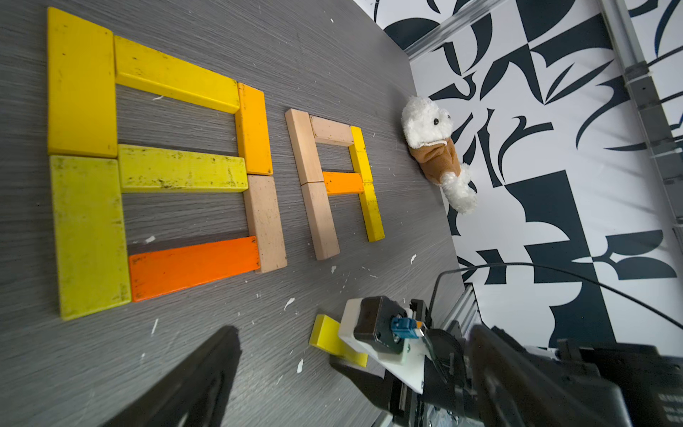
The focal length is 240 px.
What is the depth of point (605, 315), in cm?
57.6
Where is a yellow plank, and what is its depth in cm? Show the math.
Pixel: (148, 70)
Edge pixels: (168, 96), (180, 60)
Apparent span = √((180 − 168)² + (96 − 60)²) = 38 px
Actual span ≈ 3.2 cm
Distance from the camera = focal length × actual span / apparent span = 240 × 3.2 / 38 = 20.2 cm
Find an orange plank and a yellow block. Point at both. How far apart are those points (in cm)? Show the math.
Orange plank: at (164, 272), depth ≈ 16.7 cm
Yellow block: at (81, 88), depth ≈ 15.4 cm
Difference in the image plane ≈ 12.3 cm
Depth difference = 16.7 − 15.4 = 1.3 cm
Straight-line distance = √(difference in the image plane² + depth difference²) = √(12.3² + 1.3²) = 12.4 cm
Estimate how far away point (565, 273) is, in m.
0.618
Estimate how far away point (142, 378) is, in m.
0.157
